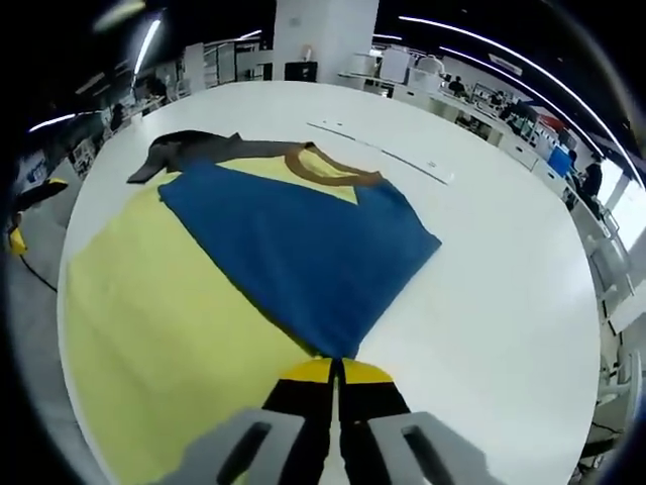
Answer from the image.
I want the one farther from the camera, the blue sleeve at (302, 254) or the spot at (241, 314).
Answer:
The blue sleeve at (302, 254)
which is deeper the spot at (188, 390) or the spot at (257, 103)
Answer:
The spot at (257, 103)
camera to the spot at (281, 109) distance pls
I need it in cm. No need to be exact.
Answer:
About 44 cm
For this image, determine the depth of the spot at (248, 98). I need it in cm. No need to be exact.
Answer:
About 56 cm
